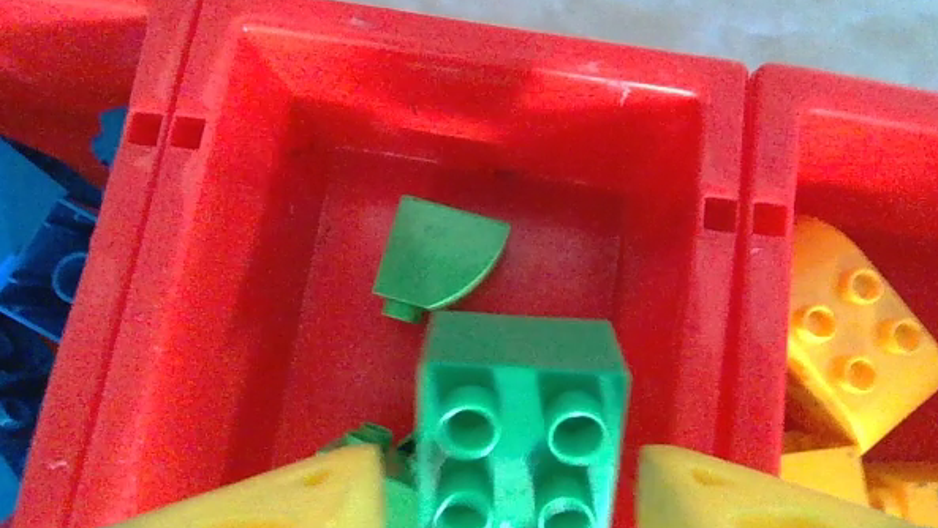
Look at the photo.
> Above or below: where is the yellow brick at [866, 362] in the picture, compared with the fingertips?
Above
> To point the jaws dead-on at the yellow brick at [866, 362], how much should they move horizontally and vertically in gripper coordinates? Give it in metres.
Right 0.091m, then down 0.024m
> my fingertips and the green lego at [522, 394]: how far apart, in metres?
Roughly 0.014m
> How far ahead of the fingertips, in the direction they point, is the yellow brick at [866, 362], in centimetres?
Roughly 5.9cm
